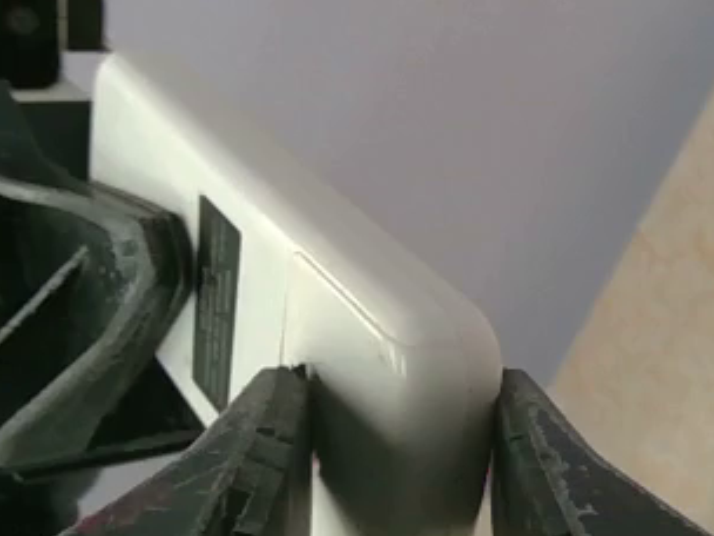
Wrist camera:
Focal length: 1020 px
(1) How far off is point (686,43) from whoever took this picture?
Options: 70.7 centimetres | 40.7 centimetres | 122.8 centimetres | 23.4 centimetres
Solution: 70.7 centimetres
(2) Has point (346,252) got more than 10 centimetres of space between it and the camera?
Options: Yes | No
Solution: Yes
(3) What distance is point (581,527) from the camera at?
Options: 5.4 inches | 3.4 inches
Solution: 3.4 inches
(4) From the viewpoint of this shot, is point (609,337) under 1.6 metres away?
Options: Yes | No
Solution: Yes
